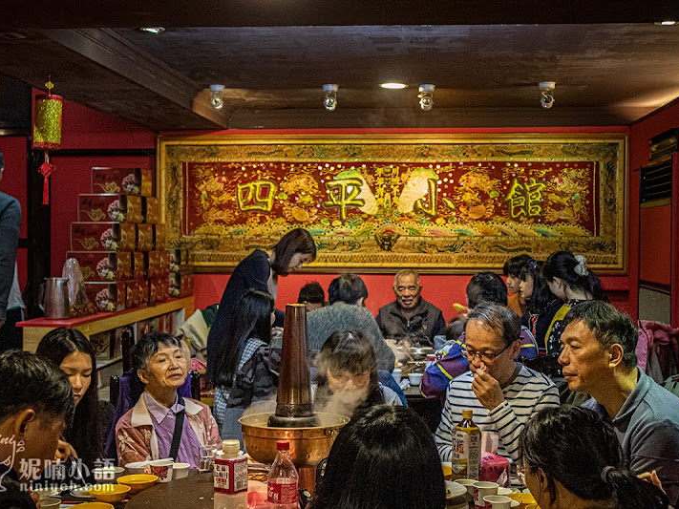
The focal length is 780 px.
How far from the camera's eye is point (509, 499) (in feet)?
7.72

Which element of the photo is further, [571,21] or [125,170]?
[125,170]

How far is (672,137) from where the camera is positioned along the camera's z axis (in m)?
5.95

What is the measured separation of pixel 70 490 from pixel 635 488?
1.82m

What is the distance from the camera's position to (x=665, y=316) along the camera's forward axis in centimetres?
636

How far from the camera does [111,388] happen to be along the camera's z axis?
3512mm

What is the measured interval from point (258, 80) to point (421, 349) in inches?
96.9

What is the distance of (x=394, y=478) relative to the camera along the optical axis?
1.36 metres

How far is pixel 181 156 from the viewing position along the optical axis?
7.66 metres

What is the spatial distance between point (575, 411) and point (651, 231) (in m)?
5.34

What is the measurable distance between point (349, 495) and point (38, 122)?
13.5 ft

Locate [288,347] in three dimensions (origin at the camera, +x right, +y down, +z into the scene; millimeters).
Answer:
(-146, 267, 2238)

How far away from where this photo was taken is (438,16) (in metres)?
3.37

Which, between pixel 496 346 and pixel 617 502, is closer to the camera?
pixel 617 502

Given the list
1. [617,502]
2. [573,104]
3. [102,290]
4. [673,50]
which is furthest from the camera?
[573,104]

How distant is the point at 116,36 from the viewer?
4806mm

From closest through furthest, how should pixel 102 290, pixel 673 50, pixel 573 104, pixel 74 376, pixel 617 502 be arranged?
1. pixel 617 502
2. pixel 74 376
3. pixel 673 50
4. pixel 102 290
5. pixel 573 104

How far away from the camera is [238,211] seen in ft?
25.1

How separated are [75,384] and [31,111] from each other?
5176 mm

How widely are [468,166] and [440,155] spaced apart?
29 cm

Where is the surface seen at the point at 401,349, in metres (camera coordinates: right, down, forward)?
(0.45, 0.68, 5.62)

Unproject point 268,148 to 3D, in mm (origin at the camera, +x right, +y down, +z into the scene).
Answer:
(-690, -1035, 7595)
